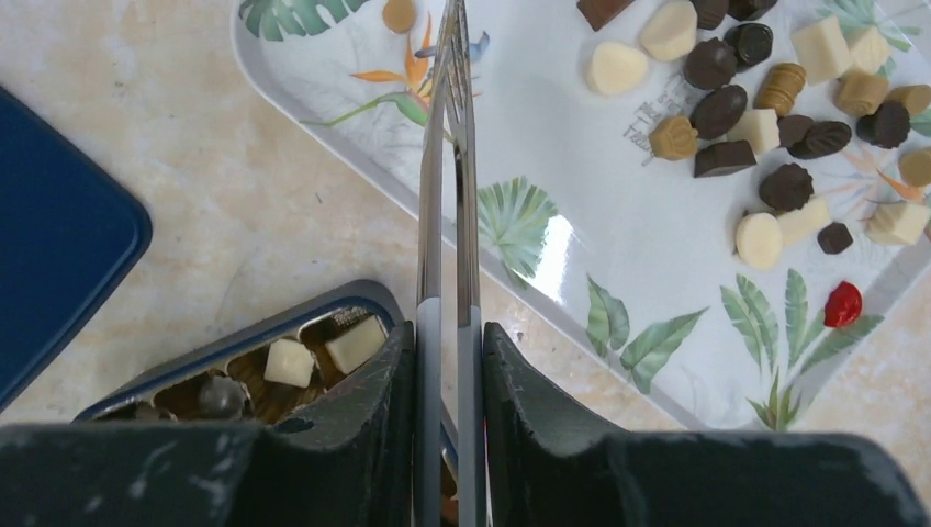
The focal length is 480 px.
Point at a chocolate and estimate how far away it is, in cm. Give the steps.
Location: (758, 121)
Edges: (741, 117), (777, 146)
Size in pixels = √((777 − 741)² + (146 − 117)²) = 46 px
Actual size ≈ 2.8 cm
Distance from the camera = focal length × actual size ÷ size in pixels = 480 × 2.8 ÷ 46 = 29.2 cm
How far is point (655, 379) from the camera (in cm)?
33.1
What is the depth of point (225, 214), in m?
0.290
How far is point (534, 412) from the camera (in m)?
0.081
